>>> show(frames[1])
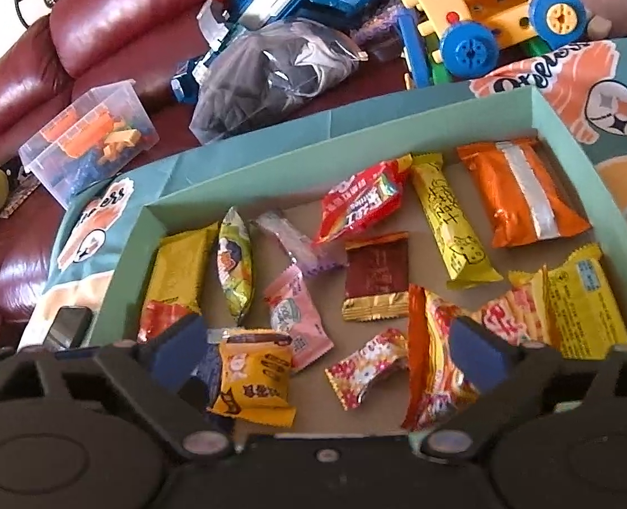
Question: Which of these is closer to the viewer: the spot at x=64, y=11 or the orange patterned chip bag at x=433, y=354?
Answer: orange patterned chip bag at x=433, y=354

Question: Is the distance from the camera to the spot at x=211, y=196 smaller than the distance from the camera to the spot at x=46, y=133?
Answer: yes

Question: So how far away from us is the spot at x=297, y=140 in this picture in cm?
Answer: 44.9

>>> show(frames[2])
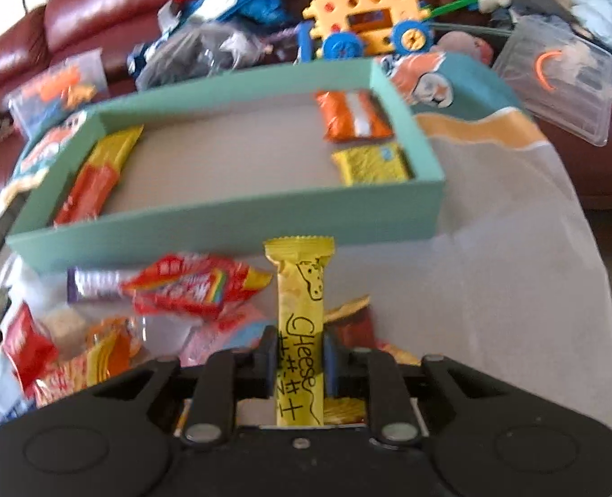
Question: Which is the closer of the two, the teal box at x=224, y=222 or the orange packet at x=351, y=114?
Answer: teal box

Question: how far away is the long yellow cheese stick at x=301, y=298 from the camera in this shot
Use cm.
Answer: 12.9

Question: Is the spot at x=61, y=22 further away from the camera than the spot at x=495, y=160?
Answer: yes

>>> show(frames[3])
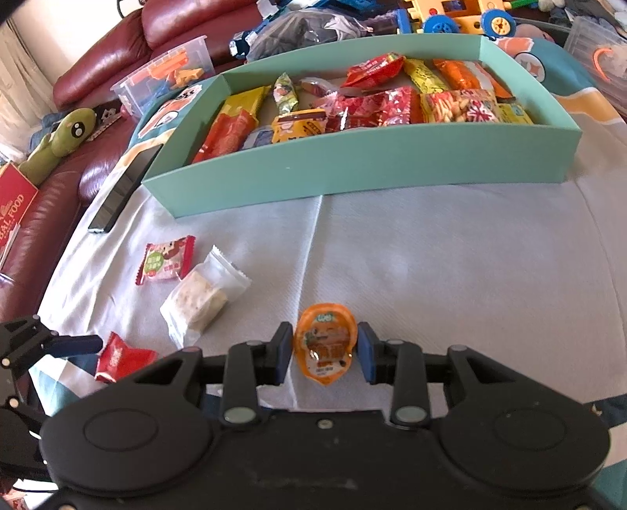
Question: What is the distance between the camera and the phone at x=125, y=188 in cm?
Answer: 33.9

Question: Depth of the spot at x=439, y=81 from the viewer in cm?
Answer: 25.4

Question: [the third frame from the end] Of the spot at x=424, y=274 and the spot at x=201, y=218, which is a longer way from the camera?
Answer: spot at x=201, y=218

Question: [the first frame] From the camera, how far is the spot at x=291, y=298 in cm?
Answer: 29.5

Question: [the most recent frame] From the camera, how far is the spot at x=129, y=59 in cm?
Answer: 89.0

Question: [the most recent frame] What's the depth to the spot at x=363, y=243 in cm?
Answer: 20.3

